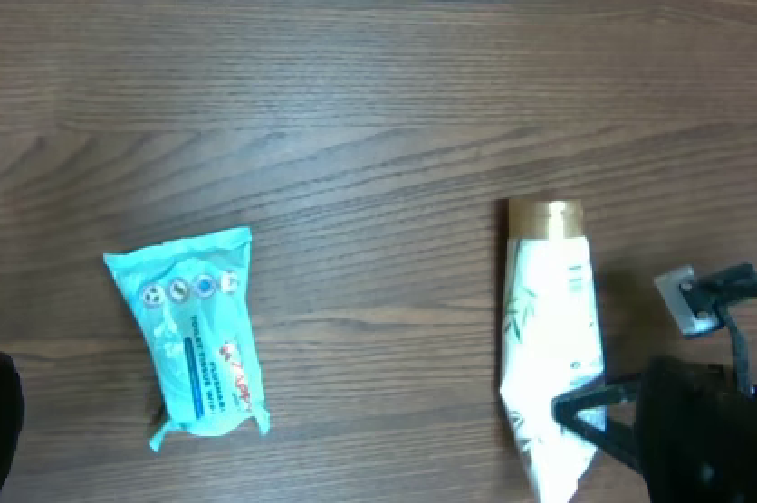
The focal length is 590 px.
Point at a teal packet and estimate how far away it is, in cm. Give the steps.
Location: (182, 277)
Endpoints: (176, 242), (216, 435)
Size in the image = √((216 - 176)² + (435 - 242)²) = 197 px
True size ≈ 11.7 cm
Depth = focal length × true size / size in the image = 590 × 11.7 / 197 = 35.0 cm
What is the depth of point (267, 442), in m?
0.38
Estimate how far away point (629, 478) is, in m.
0.43
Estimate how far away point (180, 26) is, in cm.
37.6
